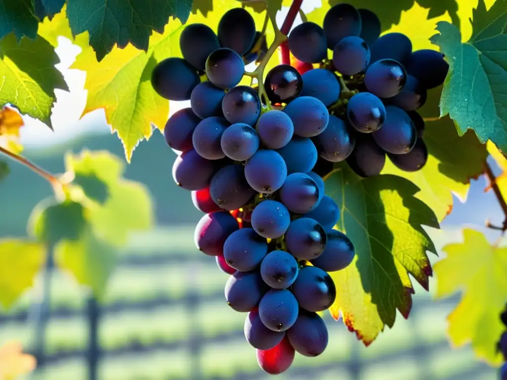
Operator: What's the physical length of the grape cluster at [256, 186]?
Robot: Approx. 0.153 m
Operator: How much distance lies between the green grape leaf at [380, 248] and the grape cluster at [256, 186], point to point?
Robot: Approx. 0.090 m
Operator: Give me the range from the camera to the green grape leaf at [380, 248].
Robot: Approx. 0.406 m
